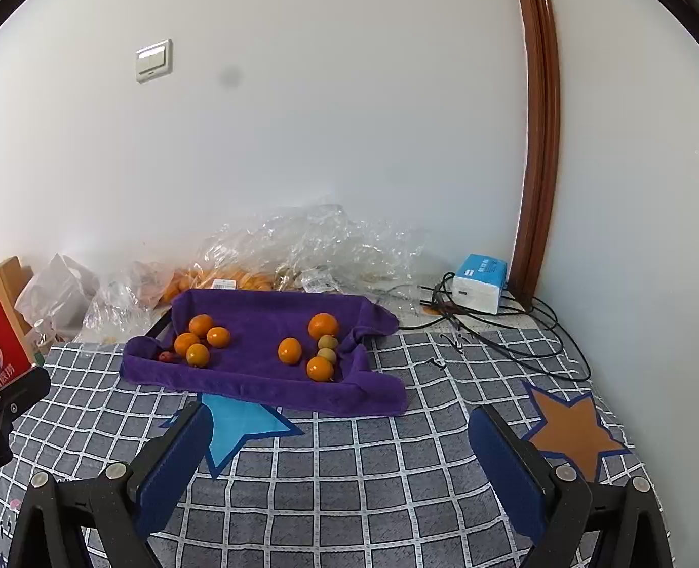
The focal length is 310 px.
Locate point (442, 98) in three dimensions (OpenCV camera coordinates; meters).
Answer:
(0.185, -0.374, 0.525)

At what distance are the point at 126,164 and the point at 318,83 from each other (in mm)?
452

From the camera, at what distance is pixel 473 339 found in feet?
1.487

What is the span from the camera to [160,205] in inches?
23.10

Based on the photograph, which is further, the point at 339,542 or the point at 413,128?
the point at 413,128

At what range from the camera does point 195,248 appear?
634 mm

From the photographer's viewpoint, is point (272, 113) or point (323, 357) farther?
point (272, 113)

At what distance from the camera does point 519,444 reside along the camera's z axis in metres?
0.074

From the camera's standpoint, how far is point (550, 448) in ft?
0.859

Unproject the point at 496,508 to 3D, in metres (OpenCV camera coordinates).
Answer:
(0.139, 0.200, 0.208)

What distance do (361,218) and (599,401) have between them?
0.542 metres

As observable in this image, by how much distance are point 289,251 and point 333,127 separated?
25.8cm

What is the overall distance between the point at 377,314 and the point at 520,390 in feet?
0.804

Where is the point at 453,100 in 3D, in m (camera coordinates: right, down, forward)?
(0.207, -0.373, 0.526)

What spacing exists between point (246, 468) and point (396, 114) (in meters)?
0.617

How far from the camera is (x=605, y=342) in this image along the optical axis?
394mm

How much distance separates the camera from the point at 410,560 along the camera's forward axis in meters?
0.176

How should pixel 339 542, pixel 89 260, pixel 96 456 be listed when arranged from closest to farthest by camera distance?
pixel 339 542
pixel 96 456
pixel 89 260

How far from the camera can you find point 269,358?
410 mm

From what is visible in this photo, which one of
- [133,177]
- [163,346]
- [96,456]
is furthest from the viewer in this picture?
[133,177]

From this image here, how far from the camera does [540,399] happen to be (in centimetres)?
33.2

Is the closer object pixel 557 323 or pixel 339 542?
pixel 339 542

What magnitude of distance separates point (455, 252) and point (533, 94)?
41.2 centimetres
